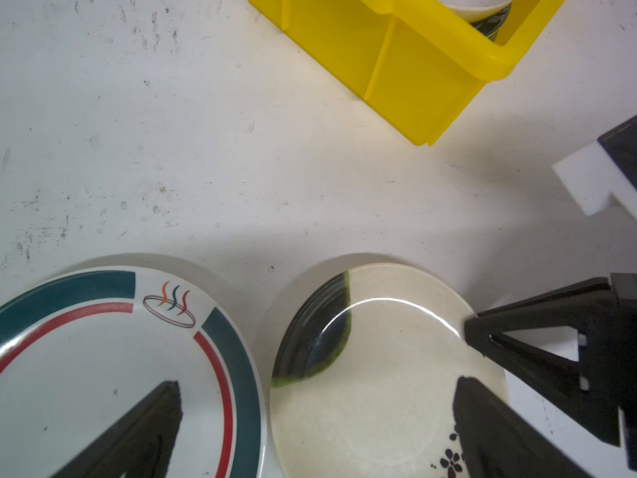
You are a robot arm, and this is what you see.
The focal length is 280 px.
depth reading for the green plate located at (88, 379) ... 168 millimeters
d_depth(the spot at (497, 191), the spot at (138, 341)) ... 70 millimeters
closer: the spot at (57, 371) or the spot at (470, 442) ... the spot at (470, 442)
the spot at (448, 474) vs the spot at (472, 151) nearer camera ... the spot at (448, 474)
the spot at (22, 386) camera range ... 161 millimeters
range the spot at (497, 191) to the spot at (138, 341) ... 294 millimeters
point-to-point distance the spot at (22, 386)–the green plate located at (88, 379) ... 33 millimeters
